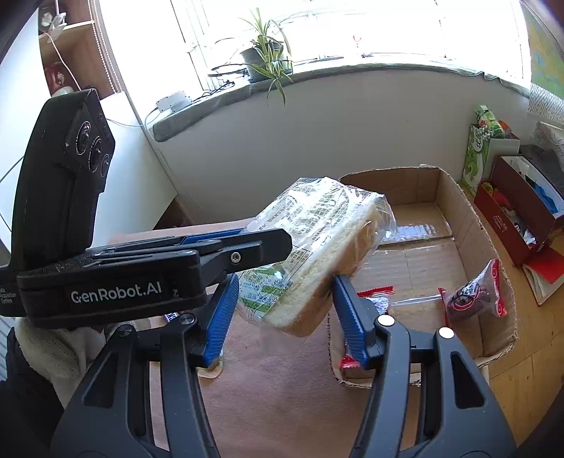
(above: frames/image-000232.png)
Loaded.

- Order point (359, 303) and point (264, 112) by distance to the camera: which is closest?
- Point (359, 303)
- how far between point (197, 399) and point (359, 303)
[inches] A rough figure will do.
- 3 inches
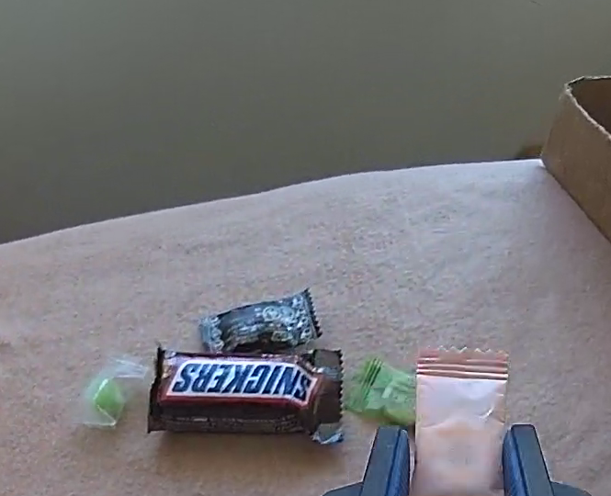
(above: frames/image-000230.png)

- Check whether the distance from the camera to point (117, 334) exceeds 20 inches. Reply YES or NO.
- NO
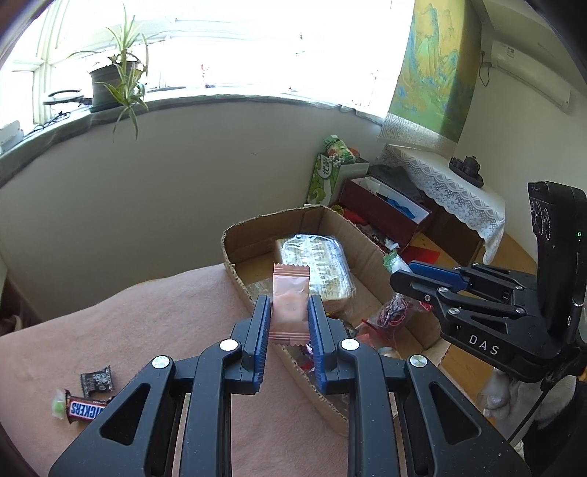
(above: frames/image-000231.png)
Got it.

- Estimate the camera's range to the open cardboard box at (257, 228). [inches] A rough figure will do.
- 11 inches
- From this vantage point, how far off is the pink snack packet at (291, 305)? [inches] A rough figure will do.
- 5 inches
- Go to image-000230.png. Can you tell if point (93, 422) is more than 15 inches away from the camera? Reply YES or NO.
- NO
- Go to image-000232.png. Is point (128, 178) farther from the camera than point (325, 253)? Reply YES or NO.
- YES
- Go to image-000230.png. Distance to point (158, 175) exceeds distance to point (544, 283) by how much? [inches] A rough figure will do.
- 17 inches
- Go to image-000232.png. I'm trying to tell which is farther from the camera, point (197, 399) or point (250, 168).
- Point (250, 168)
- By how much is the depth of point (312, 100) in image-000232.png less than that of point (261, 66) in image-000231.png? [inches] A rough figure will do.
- 20 inches
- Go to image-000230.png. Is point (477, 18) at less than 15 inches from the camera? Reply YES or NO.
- NO
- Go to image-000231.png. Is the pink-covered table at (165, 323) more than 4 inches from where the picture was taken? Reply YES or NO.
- YES
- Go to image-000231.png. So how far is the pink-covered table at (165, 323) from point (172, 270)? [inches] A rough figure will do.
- 22 inches
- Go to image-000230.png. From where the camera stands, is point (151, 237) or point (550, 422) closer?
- Point (550, 422)
